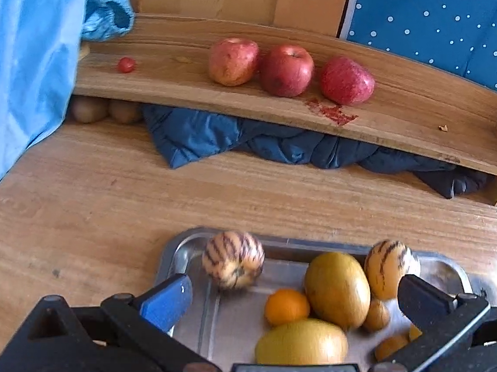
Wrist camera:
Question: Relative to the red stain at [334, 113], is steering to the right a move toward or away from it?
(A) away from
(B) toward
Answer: B

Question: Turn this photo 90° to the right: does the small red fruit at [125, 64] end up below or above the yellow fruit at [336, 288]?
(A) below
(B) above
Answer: B

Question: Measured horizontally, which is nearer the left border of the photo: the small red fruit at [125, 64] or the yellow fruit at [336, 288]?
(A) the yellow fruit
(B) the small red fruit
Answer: B

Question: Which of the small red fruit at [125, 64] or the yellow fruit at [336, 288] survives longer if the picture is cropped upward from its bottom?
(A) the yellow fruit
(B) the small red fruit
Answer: B

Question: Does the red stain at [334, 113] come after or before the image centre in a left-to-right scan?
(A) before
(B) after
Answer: B

